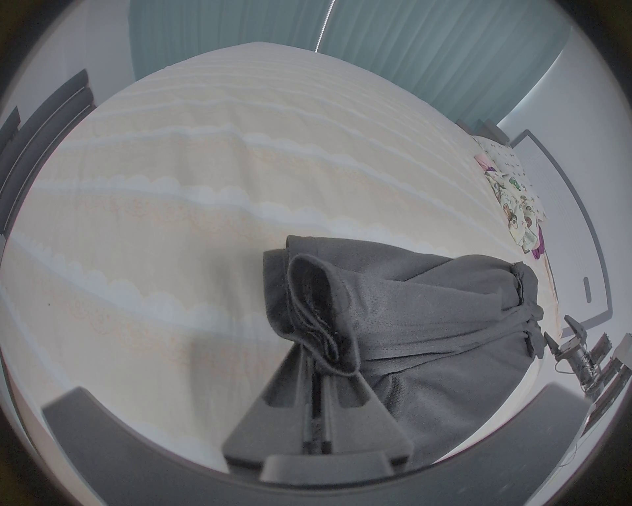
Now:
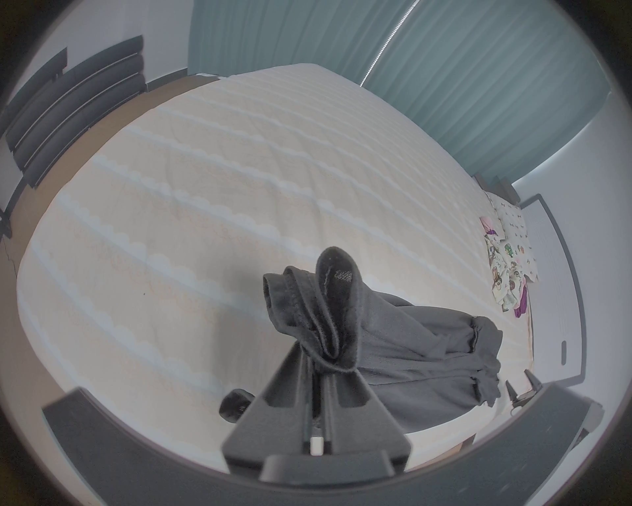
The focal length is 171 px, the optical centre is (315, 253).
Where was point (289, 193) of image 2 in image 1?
[202, 136]
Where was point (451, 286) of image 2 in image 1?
[467, 224]
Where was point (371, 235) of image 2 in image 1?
[333, 162]
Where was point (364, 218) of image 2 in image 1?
[319, 145]
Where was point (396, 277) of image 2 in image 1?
[387, 216]
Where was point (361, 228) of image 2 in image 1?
[315, 156]
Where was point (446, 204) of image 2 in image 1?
[434, 138]
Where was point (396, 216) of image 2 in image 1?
[369, 143]
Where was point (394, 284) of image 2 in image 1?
[386, 225]
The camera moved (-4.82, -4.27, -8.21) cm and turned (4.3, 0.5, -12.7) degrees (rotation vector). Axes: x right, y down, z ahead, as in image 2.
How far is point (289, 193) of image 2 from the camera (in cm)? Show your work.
Same point in image 1: (202, 136)
Lens distortion: too large to triangulate
Depth ≈ 21.2 cm
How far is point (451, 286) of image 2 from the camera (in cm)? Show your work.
Same point in image 1: (467, 224)
Lens distortion: too large to triangulate
Depth ≈ 28.4 cm
